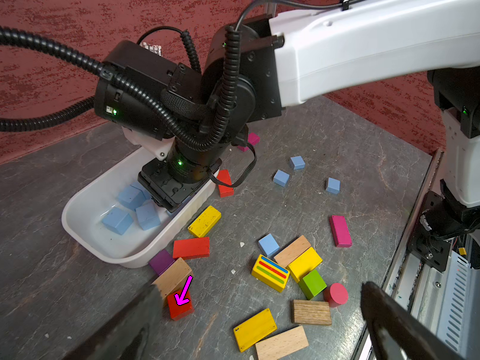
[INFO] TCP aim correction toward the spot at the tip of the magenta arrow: left 0.12 meters / down 0.19 meters
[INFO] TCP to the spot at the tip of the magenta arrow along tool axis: 0.12 meters
